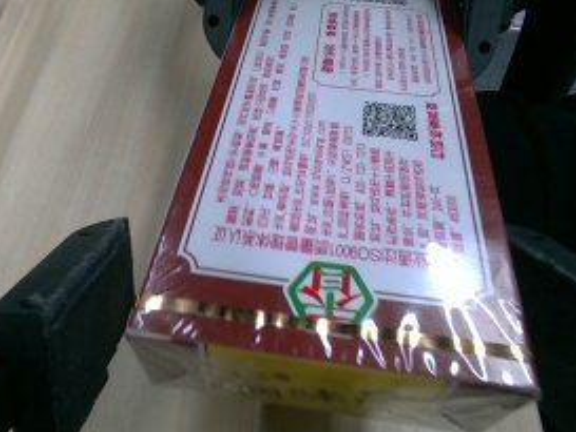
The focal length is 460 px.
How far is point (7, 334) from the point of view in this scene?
0.071 meters

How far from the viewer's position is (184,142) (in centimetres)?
18.1

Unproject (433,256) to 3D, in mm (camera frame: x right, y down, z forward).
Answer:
(21, 6, 68)

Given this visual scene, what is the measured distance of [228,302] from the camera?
0.061 m

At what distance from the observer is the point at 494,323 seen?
62 mm

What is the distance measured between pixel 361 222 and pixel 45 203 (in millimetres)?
132

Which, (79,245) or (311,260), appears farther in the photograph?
(79,245)

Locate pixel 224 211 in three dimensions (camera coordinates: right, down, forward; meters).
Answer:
(-0.010, -0.001, 0.070)

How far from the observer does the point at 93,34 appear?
8.21 inches

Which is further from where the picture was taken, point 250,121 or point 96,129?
point 96,129

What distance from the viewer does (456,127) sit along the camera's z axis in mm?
85

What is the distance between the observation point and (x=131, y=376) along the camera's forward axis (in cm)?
13.2

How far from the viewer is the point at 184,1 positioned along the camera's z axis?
0.750ft

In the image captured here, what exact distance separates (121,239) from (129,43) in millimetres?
144

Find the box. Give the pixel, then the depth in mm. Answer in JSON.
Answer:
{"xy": [332, 175], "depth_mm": 76}

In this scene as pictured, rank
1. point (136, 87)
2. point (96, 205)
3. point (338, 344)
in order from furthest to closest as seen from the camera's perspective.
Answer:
point (136, 87) > point (96, 205) > point (338, 344)

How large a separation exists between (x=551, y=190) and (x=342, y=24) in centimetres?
25.1
